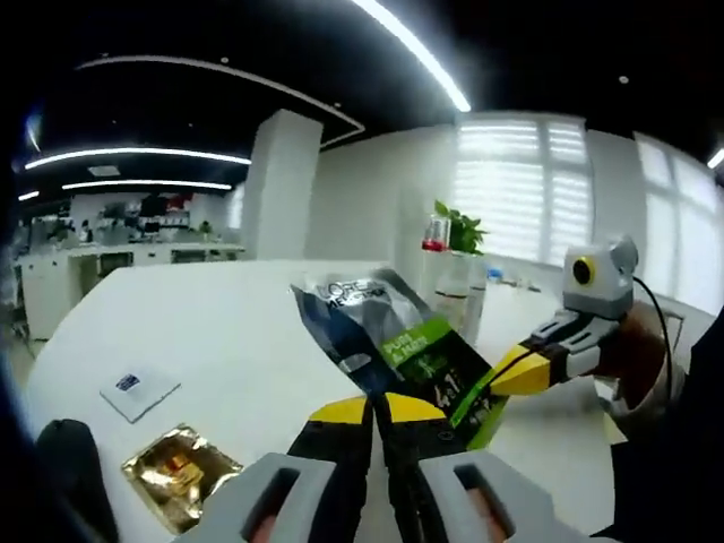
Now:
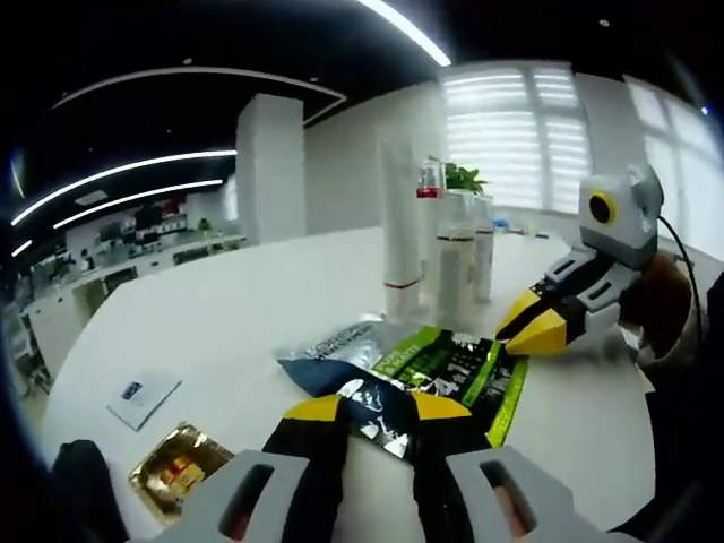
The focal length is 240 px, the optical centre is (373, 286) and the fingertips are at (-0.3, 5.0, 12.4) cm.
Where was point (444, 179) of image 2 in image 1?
[448, 234]
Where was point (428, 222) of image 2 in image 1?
[428, 273]
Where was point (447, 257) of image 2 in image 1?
[441, 308]
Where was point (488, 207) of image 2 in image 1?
[483, 266]
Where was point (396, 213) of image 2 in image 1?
[399, 251]
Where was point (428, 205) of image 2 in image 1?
[430, 257]
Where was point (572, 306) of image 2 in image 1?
[556, 349]
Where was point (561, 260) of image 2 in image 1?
[546, 323]
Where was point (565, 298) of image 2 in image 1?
[548, 345]
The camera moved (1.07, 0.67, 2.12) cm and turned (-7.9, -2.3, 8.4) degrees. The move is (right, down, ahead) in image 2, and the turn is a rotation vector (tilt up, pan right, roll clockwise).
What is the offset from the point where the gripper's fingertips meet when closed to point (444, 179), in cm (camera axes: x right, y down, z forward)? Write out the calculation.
Match in image 1: (448, 234)
Lens distortion: small
Corrected for the turn = (448, 234) rotated by (7.9, 2.3, -8.4) degrees = (451, 185)
Disparity in x = 451 - 444 = 7 px, too small to triangulate
Depth: about 26.8 cm
Right of the camera: about 8.8 cm
Down from the camera: about -13.3 cm
From the fingertips = (right, down, depth) - fingertips = (8.8, -13.3, 26.8) - (-0.3, 5.0, 12.4) = (9.1, -18.3, 14.4) cm
Between the fingers? no
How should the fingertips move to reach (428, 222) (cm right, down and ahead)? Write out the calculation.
Match in image 1: (428, 273)
Lens distortion: small
Corrected for the turn = (428, 273) rotated by (7.9, 2.3, -8.4) degrees = (434, 230)
Disparity in y = 230 - 222 = 8 px, too small to triangulate
Depth: about 24.6 cm
Right of the camera: about 5.9 cm
Down from the camera: about -6.8 cm
From the fingertips = (right, down, depth) - fingertips = (5.9, -6.8, 24.6) - (-0.3, 5.0, 12.4) = (6.2, -11.8, 12.2) cm
Between the fingers? no
